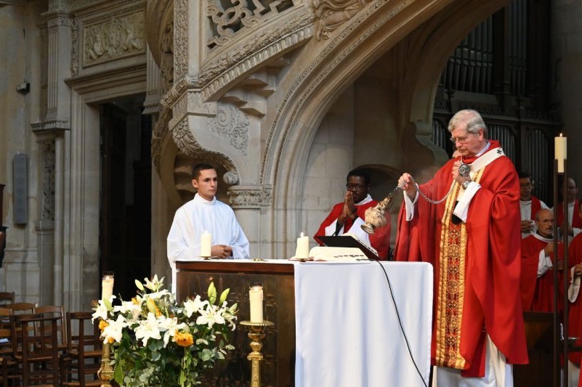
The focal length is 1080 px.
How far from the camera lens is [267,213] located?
893cm

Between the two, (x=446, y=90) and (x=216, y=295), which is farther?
(x=446, y=90)

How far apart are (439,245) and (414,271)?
0.93 m

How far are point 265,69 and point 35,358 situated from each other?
292 centimetres

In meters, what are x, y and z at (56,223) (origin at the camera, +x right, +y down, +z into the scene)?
(-3.12, 0.41, 14.49)

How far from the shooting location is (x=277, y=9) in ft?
28.2

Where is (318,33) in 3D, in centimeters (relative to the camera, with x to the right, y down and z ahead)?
(21, -124, 838)

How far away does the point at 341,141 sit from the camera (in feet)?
30.4

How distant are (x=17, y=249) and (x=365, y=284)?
35.6ft

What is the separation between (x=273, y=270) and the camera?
491 centimetres

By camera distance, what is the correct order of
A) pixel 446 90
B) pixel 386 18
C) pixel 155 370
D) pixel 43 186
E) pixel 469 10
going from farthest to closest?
pixel 43 186 > pixel 446 90 > pixel 469 10 > pixel 386 18 > pixel 155 370

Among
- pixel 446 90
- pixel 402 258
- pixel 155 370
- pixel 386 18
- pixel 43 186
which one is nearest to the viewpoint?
pixel 155 370

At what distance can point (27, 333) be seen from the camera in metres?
8.17

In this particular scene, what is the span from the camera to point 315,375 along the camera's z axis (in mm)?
4801

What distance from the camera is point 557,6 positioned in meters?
13.0

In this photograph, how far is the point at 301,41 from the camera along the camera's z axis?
8405 millimetres

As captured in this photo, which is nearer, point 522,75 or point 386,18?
point 386,18

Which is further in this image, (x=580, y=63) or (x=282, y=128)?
(x=580, y=63)

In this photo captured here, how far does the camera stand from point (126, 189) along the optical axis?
16416 millimetres

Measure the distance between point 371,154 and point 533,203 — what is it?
150 centimetres

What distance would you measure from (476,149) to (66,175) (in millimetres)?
9274

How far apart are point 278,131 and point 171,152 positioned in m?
1.16

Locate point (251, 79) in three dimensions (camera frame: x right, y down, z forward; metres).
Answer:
(-0.32, -0.91, 8.67)
